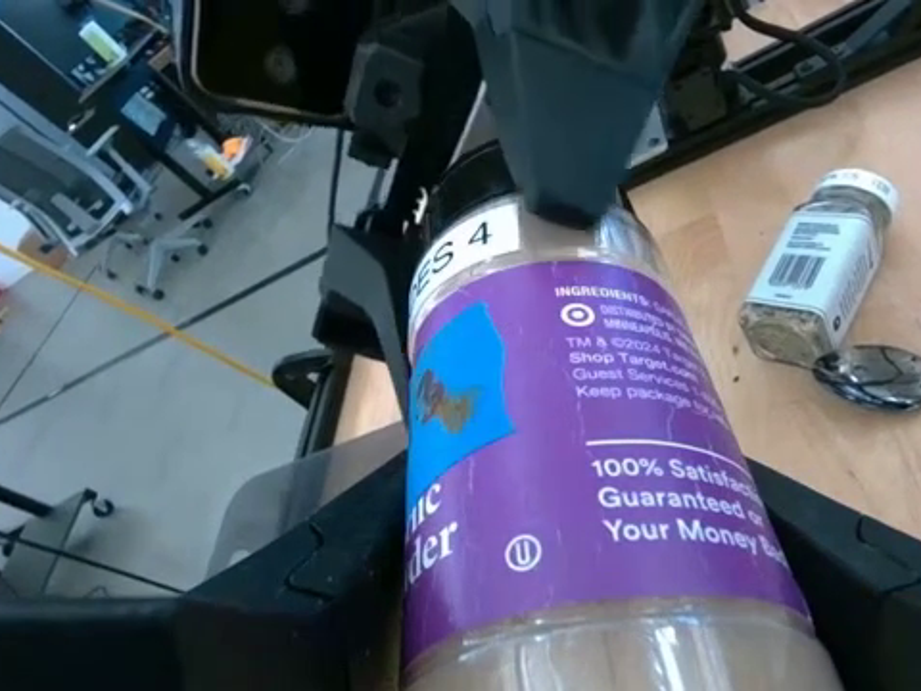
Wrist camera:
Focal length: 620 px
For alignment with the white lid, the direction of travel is right.
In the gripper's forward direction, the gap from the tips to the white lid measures 0.246 m.
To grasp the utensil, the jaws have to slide right.
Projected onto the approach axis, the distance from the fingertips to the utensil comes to 0.177 m.
